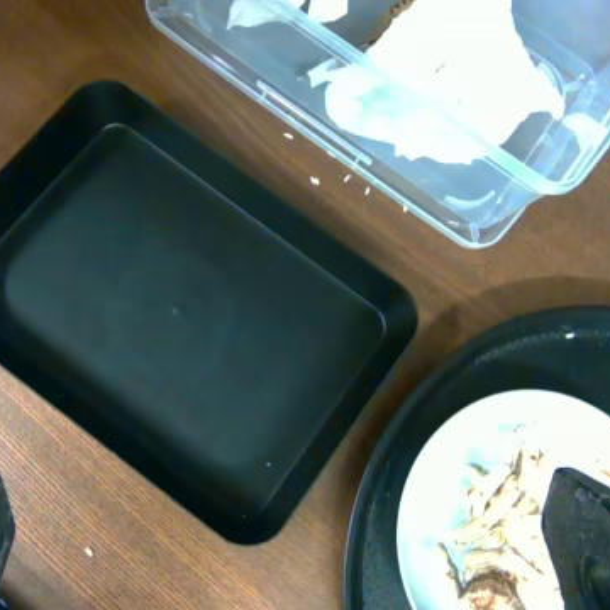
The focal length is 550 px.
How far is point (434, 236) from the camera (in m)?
0.405
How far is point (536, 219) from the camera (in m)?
0.417
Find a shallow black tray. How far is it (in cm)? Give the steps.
Position in the image: (200, 327)
Opposite edges: (78, 422), (256, 184)
Span in the image = √((256 − 78)² + (422 − 184)²) = 297 px
Physical span ≈ 19.8 cm
Distance = focal length × physical span / span in the image = 550 × 19.8 / 297 = 36.7 cm
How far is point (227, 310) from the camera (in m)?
0.378
